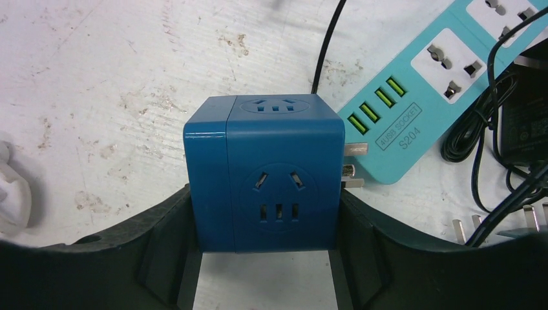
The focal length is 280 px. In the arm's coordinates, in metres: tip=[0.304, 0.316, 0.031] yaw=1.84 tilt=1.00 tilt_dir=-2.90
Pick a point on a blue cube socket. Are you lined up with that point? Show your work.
Blue cube socket: pixel (265, 140)
Going straight down, the gripper lands at: (266, 188)
Offset right in the picture ≈ -0.002 m
Offset up in the picture ≈ 0.017 m
Picture right, in the arm's axes = (cos(yaw), sin(yaw)) = (cos(1.84), sin(1.84)) = (-0.266, 0.964)
Picture up, in the arm's axes = (-sin(yaw), cos(yaw)) = (-0.964, -0.266)
Move = offset right × picture right + offset up × picture up = -0.002 × (-0.266, 0.964) + 0.017 × (-0.964, -0.266) = (-0.016, -0.006) m
New position = tip + move = (0.304, 0.316) + (-0.016, -0.006) = (0.288, 0.310) m
Distance to move = √((-0.016)² + (-0.006)²) = 0.017 m
Lined up (within 0.02 m)? 0.017 < 0.02, so yes
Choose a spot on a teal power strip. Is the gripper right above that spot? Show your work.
Teal power strip: pixel (400, 113)
Going straight down, the gripper lands at: (266, 188)
Offset right in the picture ≈ 0.074 m
Offset up in the picture ≈ 0.041 m
Picture right, in the arm's axes = (cos(yaw), sin(yaw)) = (cos(1.84), sin(1.84)) = (-0.266, 0.964)
Picture up, in the arm's axes = (-sin(yaw), cos(yaw)) = (-0.964, -0.266)
Move = offset right × picture right + offset up × picture up = 0.074 × (-0.266, 0.964) + 0.041 × (-0.964, -0.266) = (-0.059, 0.060) m
New position = tip + move = (0.304, 0.316) + (-0.059, 0.060) = (0.245, 0.376) m
Distance to move = √((-0.059)² + 0.060²) = 0.084 m
Lined up (within 0.02 m)? 0.084 ≥ 0.02, so no
